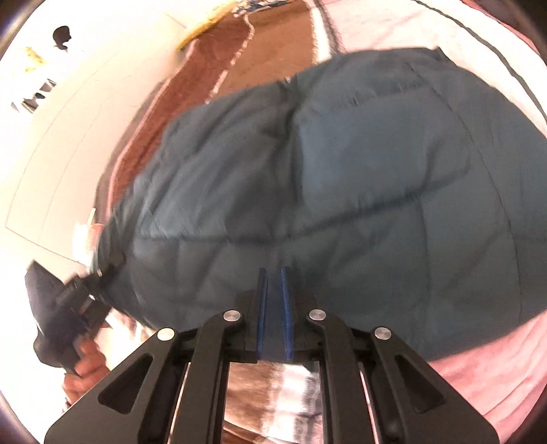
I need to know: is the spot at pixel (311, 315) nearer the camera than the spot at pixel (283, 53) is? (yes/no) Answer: yes
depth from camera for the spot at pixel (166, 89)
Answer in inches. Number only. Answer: 21.9
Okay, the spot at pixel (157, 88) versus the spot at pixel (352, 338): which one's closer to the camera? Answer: spot at pixel (352, 338)
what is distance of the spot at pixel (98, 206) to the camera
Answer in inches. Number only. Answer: 19.1
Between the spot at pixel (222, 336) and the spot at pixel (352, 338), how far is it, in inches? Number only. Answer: 1.9
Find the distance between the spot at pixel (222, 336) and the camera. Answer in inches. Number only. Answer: 2.6
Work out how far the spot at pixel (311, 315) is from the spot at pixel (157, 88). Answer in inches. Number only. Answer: 36.8
